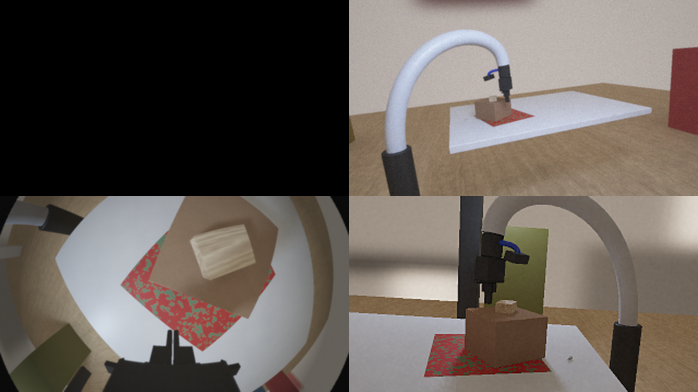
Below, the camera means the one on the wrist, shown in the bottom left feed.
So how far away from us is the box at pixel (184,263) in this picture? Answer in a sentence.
The z-distance from the camera to the box at pixel (184,263) is 0.106 meters.
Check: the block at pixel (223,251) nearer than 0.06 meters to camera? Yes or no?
no
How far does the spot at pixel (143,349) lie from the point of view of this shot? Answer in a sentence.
The depth of the spot at pixel (143,349) is 0.243 meters.
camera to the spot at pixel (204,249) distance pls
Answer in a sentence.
Measured from the camera, the spot at pixel (204,249) is 0.084 meters away.
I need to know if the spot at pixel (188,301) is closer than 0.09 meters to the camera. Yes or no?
no
